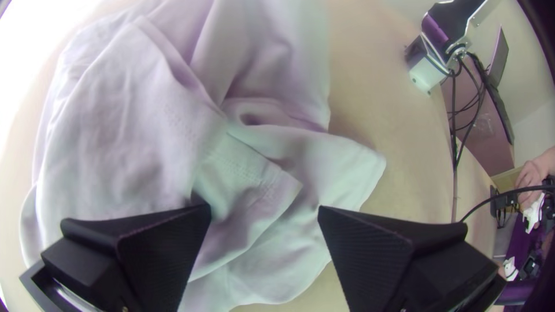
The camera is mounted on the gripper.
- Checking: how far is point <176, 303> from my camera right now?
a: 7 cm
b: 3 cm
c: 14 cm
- a
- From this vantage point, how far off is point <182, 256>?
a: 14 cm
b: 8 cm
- b
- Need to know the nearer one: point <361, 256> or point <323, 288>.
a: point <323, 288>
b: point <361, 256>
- b
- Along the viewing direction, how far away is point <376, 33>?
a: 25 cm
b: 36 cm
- a
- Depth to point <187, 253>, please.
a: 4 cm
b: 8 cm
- b
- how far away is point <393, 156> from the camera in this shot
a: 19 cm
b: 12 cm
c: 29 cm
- a
